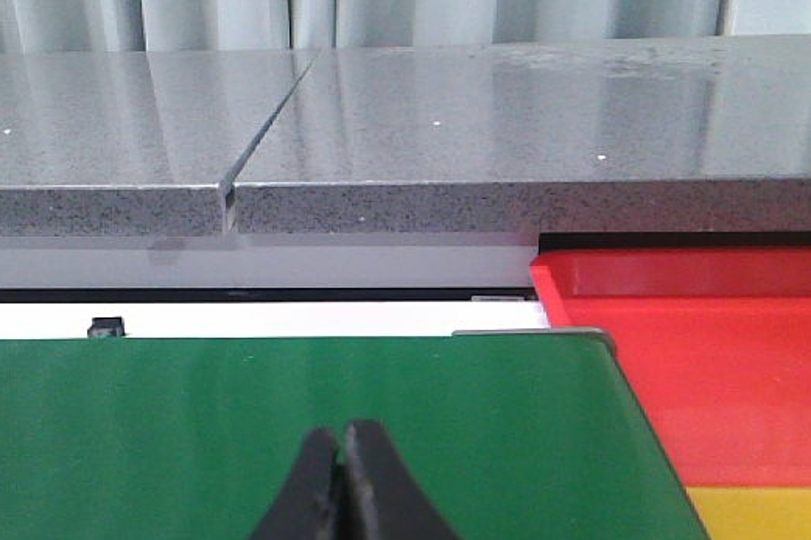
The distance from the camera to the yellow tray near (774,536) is 33.1 centimeters.
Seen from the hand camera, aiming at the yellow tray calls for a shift down.
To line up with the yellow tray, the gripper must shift right.
